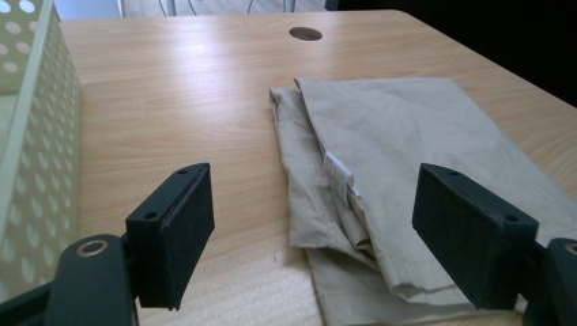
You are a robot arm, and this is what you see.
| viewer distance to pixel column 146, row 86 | 29 cm |
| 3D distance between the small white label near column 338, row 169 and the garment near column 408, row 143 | 9 cm |
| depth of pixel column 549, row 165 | 28 cm |
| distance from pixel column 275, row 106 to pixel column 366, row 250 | 16 cm |
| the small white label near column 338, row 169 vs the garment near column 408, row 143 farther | The garment |
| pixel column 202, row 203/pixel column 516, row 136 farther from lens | Pixel column 516, row 136 |
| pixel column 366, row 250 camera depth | 17 cm |
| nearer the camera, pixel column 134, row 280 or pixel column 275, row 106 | Pixel column 134, row 280 |
